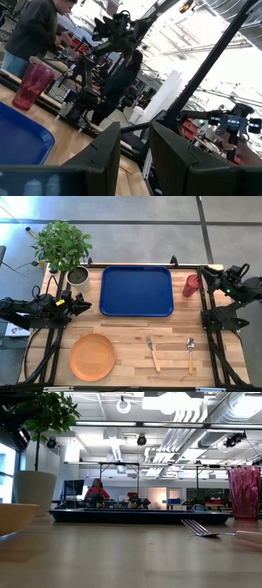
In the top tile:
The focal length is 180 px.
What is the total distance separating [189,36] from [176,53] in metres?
0.704

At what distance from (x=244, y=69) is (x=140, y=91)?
256.0 cm

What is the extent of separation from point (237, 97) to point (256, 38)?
2.400 meters

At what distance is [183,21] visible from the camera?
13.997 ft

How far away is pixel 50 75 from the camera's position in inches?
24.00

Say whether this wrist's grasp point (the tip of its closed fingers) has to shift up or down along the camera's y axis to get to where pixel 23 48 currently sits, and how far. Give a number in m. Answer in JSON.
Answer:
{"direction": "up", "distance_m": 0.437}

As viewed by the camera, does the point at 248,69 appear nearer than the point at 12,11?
Yes

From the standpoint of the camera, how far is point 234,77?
4.469 metres

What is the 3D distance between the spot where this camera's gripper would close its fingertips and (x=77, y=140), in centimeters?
59.3

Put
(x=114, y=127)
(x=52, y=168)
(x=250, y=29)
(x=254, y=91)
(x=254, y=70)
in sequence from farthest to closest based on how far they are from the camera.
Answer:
(x=254, y=91), (x=254, y=70), (x=250, y=29), (x=114, y=127), (x=52, y=168)

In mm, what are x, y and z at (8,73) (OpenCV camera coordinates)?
(-555, -110, 768)

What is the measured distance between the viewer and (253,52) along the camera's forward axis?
3.301 m

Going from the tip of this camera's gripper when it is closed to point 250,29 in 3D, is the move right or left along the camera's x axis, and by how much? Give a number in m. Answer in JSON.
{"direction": "right", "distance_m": 1.649}

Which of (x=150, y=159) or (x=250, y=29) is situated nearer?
(x=150, y=159)

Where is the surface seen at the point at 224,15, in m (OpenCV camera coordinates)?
(1.275, -1.136, 2.496)

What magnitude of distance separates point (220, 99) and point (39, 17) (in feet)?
15.885

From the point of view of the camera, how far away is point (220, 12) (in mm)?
2495

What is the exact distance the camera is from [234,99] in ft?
15.424

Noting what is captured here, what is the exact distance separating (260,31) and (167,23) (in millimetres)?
2736

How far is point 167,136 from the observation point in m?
0.085

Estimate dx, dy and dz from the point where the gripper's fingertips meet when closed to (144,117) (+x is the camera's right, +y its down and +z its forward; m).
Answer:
(0.349, 0.504, 4.689)

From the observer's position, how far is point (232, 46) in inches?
135.66

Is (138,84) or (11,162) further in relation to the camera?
(138,84)

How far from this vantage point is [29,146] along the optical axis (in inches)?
17.50

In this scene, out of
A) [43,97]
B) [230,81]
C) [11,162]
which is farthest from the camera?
[230,81]

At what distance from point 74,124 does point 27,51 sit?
1105mm

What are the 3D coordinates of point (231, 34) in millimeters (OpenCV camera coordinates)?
(427, -272, 778)
